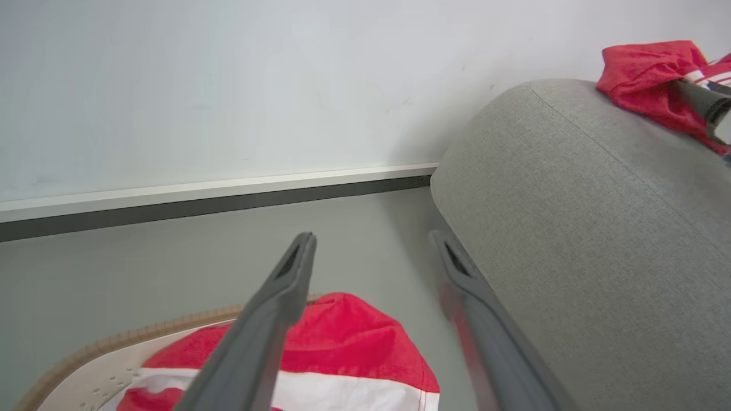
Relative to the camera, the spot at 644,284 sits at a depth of two hundred fifty-six millimetres.
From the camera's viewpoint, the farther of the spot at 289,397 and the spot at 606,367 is the spot at 606,367.
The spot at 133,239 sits four hundred twenty-one millimetres from the camera.
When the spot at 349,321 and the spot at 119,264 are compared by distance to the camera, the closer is the spot at 349,321.
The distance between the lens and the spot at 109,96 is three hundred one millimetres.
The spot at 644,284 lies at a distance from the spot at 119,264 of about six hundred forty millimetres.
